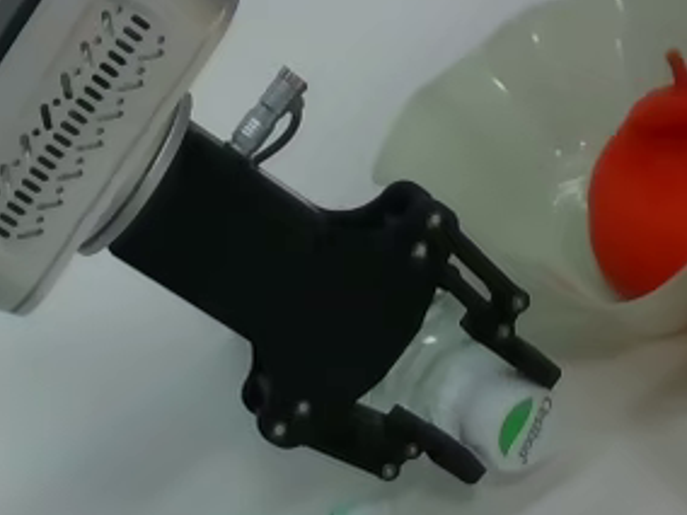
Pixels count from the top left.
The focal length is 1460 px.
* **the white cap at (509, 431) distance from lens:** 18.6 in
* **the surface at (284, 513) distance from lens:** 20.7 in
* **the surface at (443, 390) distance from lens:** 19.0 in
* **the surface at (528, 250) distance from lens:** 22.8 in
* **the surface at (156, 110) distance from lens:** 14.3 in
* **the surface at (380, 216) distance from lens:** 17.2 in
